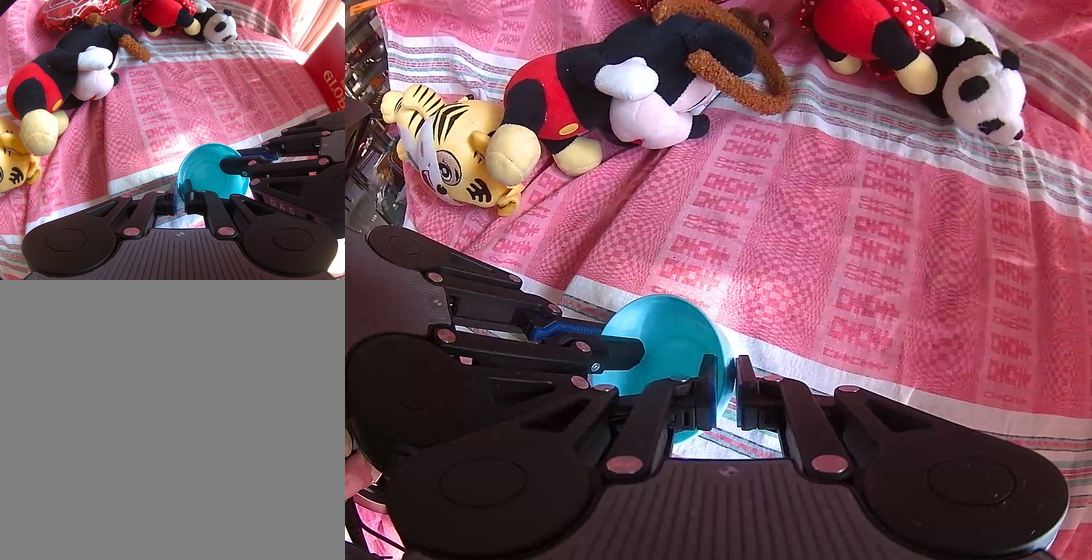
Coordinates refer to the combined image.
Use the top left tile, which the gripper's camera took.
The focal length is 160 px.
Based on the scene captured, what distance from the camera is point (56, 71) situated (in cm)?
11.1

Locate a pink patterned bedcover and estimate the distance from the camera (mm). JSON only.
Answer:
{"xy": [194, 97], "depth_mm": 230}

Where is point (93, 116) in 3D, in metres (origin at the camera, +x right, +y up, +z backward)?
(-0.121, 0.042, -0.203)

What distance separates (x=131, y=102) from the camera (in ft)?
0.685

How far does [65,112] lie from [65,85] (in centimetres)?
6.5

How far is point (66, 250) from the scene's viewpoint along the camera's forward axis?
0.039 meters

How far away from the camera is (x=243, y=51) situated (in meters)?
0.316

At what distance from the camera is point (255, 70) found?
0.972ft

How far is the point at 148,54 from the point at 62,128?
154 mm

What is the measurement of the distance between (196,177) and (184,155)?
0.043m

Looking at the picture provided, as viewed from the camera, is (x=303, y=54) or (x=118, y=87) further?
(x=303, y=54)

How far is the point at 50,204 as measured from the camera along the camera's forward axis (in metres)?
0.142

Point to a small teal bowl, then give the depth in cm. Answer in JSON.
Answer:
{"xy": [206, 169], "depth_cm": 16.4}

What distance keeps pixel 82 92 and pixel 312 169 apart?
227 mm

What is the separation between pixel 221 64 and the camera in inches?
11.01

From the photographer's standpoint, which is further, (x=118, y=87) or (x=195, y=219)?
(x=118, y=87)

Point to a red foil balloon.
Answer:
[71,12]

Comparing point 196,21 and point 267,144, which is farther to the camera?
point 196,21

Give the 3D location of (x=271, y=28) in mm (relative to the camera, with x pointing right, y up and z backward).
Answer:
(338, 430, -395)

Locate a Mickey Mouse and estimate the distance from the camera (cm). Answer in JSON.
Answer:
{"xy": [64, 71], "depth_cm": 11.7}

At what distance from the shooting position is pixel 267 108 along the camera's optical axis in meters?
0.260
